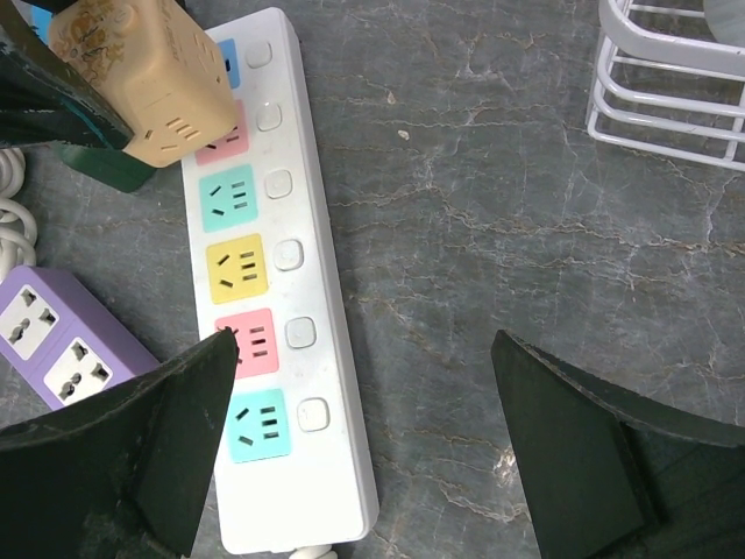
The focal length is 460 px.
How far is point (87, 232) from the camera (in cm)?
31.2
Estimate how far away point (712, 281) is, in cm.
22.5
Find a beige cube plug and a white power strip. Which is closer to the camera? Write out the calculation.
Beige cube plug: pixel (141, 51), depth ≈ 18.1 cm
White power strip: pixel (293, 468), depth ≈ 22.4 cm
Comparison: 18.1 < 22.4
Answer: beige cube plug
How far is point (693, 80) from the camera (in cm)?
24.1
